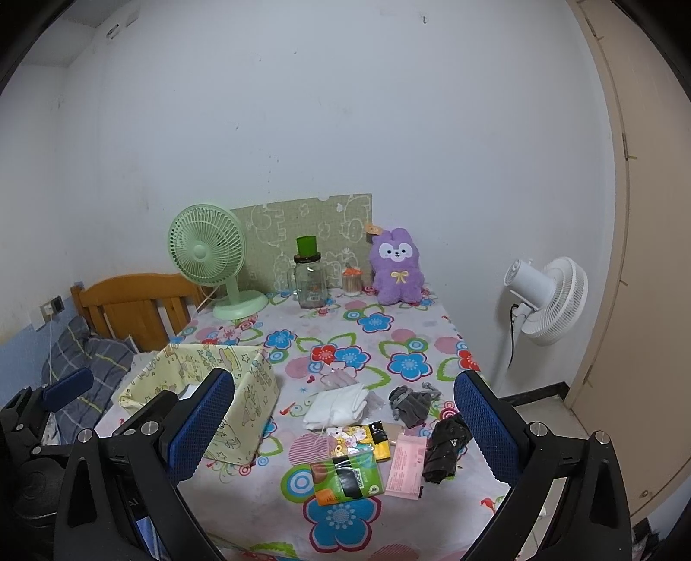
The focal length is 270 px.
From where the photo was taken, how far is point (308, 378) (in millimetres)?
452

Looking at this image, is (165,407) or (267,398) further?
(267,398)

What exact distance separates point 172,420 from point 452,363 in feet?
1.527

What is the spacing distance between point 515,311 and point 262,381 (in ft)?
2.386

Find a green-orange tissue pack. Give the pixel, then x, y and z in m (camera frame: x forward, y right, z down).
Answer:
(348, 476), at (0.240, 0.005, 0.196)

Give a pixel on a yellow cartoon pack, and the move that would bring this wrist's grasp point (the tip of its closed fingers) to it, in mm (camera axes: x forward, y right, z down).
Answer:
[358,436], offset (169, 18, 139)

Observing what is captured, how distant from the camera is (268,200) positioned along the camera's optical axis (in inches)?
29.45

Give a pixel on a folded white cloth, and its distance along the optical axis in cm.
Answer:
(337, 405), 32.3 cm

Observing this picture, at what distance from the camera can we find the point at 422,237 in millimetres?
778

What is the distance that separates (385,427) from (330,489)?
0.125 m

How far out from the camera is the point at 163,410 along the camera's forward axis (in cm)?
10.9

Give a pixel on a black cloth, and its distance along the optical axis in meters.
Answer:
(445, 444), 0.262 meters

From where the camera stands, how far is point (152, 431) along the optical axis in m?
0.062

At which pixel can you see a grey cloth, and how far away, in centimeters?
(410, 401), 34.3 centimeters

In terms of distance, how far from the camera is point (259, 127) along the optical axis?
0.655m

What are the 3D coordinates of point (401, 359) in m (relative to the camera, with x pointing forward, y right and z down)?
(0.480, 0.108, 0.119)

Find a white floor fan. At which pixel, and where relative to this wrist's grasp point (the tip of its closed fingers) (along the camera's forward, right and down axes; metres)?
(549, 297), offset (0.485, 0.605, -0.030)

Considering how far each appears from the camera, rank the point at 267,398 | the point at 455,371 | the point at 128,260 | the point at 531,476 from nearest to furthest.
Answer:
the point at 531,476 < the point at 267,398 < the point at 455,371 < the point at 128,260

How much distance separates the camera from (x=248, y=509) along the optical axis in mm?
223

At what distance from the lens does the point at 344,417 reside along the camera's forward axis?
306mm

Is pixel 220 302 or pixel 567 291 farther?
pixel 220 302

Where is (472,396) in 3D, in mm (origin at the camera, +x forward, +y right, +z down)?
(95, 53, 42)

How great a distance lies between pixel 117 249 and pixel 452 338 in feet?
4.066
